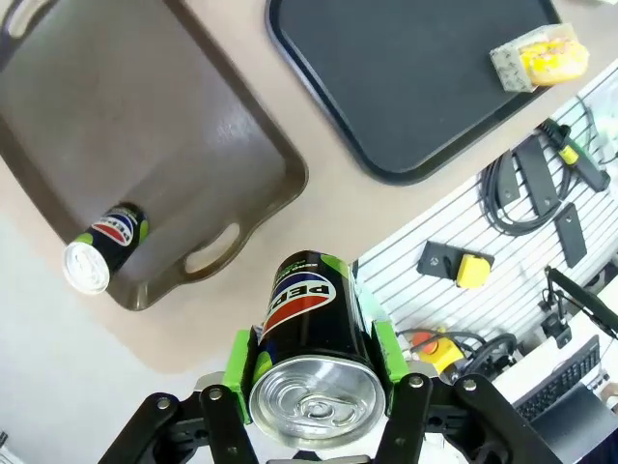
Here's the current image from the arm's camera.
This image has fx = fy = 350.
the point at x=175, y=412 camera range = 9.5 centimeters.
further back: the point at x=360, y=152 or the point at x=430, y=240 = The point at x=430, y=240.
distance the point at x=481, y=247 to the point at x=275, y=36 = 51.2 centimeters.
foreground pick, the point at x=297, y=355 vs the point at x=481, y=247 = The point at x=297, y=355.
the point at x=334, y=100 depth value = 34.3 centimeters.
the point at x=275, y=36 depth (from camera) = 30.5 centimeters.
